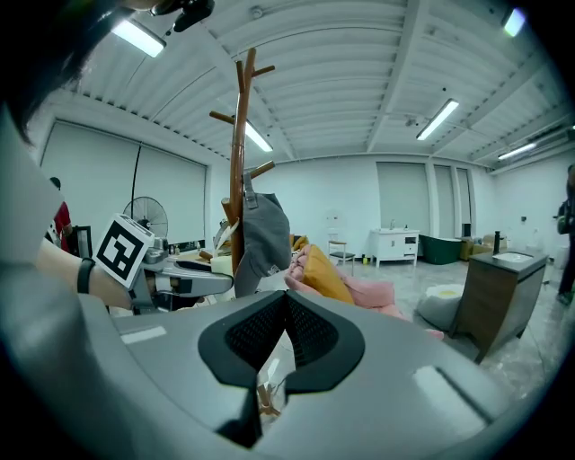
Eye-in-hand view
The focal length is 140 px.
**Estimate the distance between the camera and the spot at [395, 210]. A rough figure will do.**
The range from the camera to the spot at [395, 210] is 2.8 meters.

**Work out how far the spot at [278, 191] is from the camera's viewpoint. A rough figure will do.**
The range from the camera to the spot at [278, 191] is 3.6 meters.

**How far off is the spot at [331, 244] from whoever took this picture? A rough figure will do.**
Measured from the camera, the spot at [331, 244] is 2.8 meters away.

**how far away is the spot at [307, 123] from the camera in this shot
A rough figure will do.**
From the lens, the spot at [307, 123] is about 2.2 meters away.

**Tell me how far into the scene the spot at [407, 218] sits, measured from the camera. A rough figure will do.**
From the lens, the spot at [407, 218] is about 2.7 meters away.

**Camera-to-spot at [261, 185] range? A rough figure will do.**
The estimated depth of the spot at [261, 185] from the camera is 3.8 meters.

